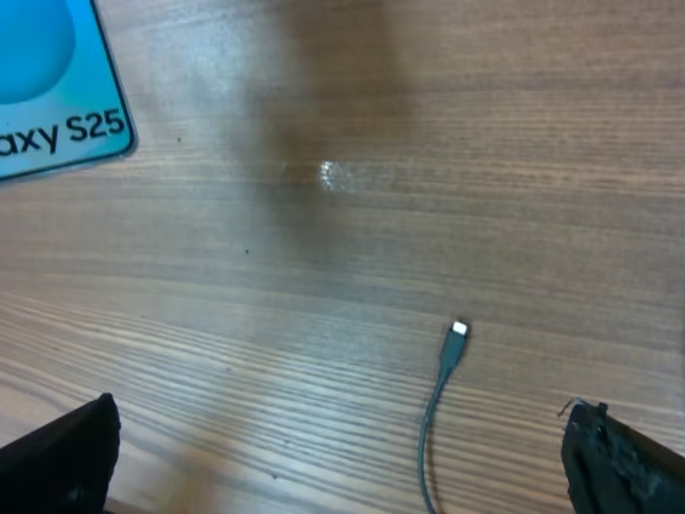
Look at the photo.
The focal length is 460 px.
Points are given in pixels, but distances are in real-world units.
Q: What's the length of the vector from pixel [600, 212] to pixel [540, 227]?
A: Around 0.030 metres
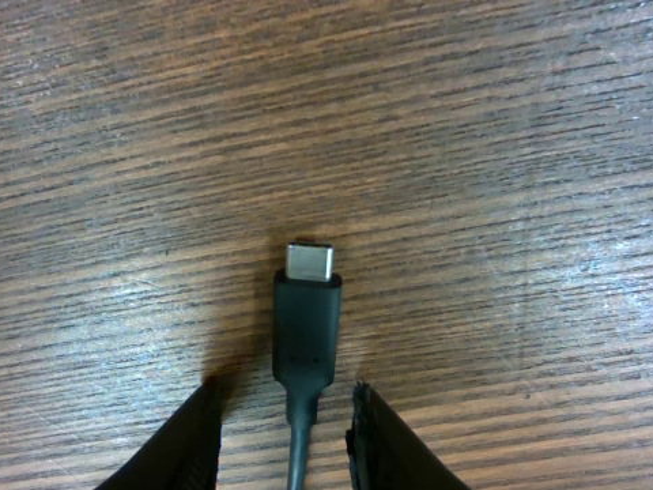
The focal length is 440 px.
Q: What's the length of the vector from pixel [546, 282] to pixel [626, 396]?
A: Around 0.037 metres
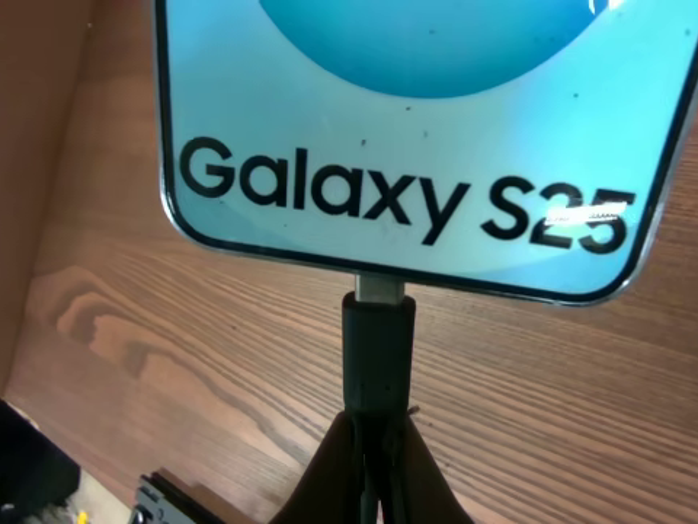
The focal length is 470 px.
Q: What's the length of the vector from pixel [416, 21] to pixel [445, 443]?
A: Around 0.340 metres
